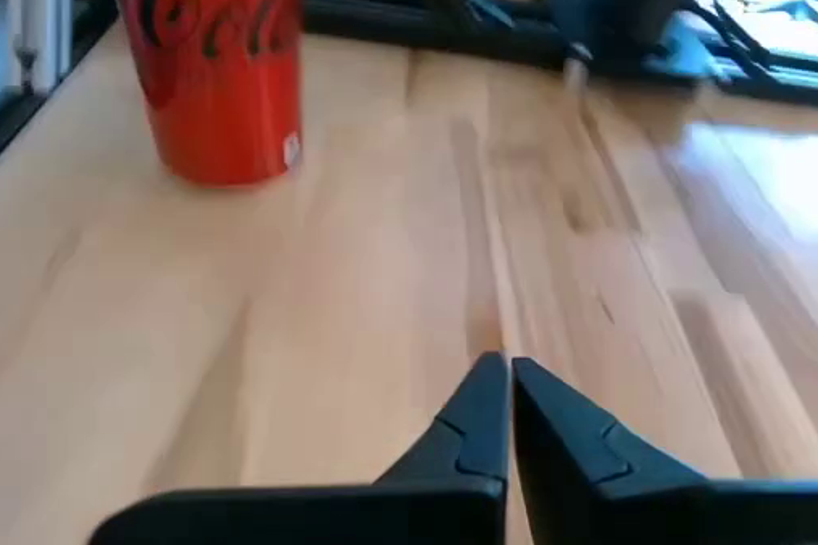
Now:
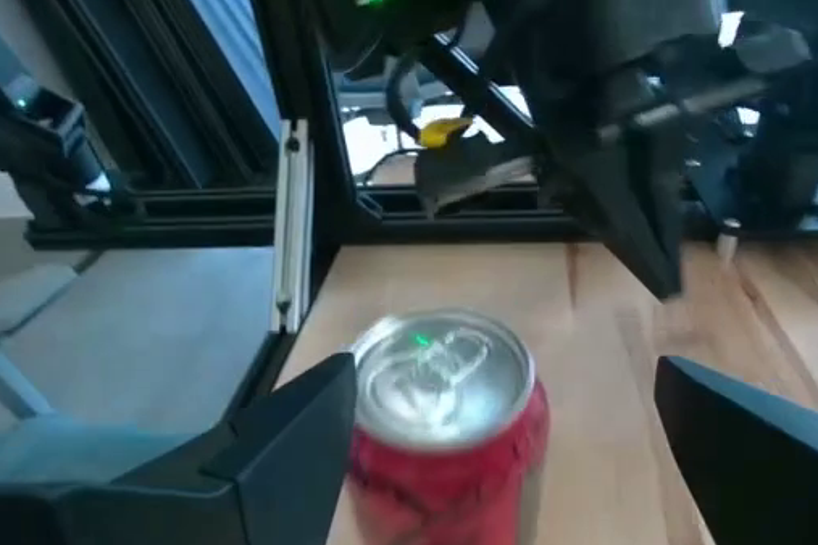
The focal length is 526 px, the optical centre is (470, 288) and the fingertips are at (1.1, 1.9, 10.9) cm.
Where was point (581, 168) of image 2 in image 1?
out of view
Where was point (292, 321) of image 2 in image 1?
[42, 79]
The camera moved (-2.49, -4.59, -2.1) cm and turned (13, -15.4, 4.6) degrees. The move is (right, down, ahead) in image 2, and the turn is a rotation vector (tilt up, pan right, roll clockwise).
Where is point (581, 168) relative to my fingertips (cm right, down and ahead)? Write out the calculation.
Same point in image 1: out of view, so can't triangulate
Depth ≈ 22.8 cm
Right of the camera = (x - centre x) × depth / focal length = (581 - 470) × 22.8 / 526 = 4.8 cm
Down from the camera = (y - centre y) × depth / focal length = (168 - 288) × 22.8 / 526 = -5.2 cm
From the fingertips = (right, down, depth) - fingertips = (4.8, -5.2, 22.8) - (1.1, 1.9, 10.9) = (3.7, -7.1, 11.9) cm
Would closing now pinch that exact spot? no
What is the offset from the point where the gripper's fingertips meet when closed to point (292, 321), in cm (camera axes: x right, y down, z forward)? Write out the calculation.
Same point in image 1: (42, 79)
Lens distortion: small
Corrected for the turn = (42, 79) rotated by (-13, 15.4, -4.6) degrees = (245, 251)
Parallax in y = 251 - 321 = -70 px
Pixels from centre = 251 - 288 = -37 px
Depth = (focal length × move down - pixels from centre × move ahead) / parallax = (526 × (-4.59) - (-37) × (-2.1)) / (-70) = (-2414.34 - 77.7) / (-70) = -2492.04 / (-70) = 35.6 cm
Right of the camera = (x - centre x) × depth / focal length = (292 - 470) × 35.6 / 526 = -12.0 cm
Down from the camera = (y - centre y) × depth / focal length = (321 - 288) × 35.6 / 526 = 2.2 cm
From the fingertips = (right, down, depth) - fingertips = (-12.0, 2.2, 35.6) - (1.1, 1.9, 10.9) = (-13.1, 0.3, 24.7) cm
Would closing now pinch that exact spot? no
